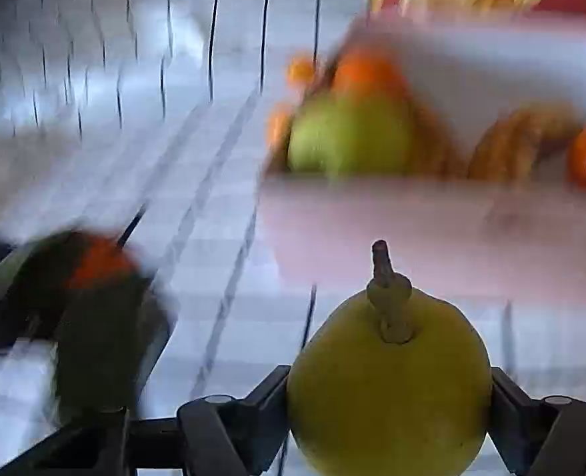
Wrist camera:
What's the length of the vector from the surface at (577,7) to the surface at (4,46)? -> approx. 59.3 cm
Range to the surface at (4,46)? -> approx. 49.7 cm
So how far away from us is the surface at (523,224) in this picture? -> approx. 17.6 cm
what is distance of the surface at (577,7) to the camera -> approx. 27.4 cm
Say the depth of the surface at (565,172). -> approx. 25.3 cm
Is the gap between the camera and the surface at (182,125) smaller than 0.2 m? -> no
